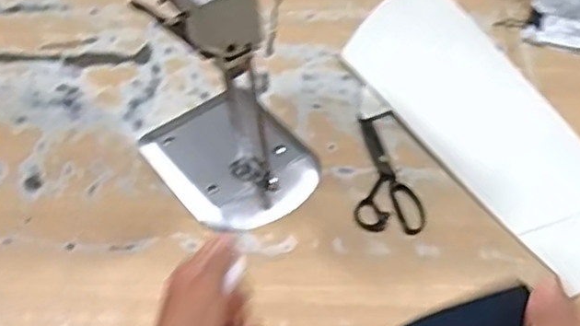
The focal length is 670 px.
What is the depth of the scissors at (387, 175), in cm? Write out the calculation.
Opposite edges: (386, 111), (380, 232)
Real size across the view: about 17.1 cm
Size in the image = sqrt((386 - 380)^2 + (232 - 111)^2) = 121 px
Depth = focal length * real size / size in the image = 670 * 17.1 / 121 = 94.7 cm
